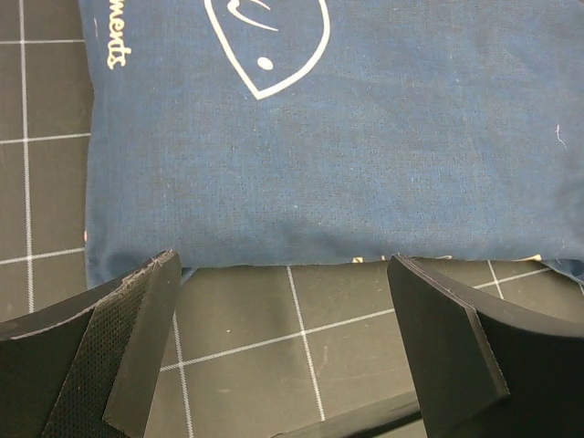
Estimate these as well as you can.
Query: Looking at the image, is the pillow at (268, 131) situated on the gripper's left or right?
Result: Left.
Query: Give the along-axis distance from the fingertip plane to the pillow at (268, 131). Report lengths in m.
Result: Around 0.13 metres.
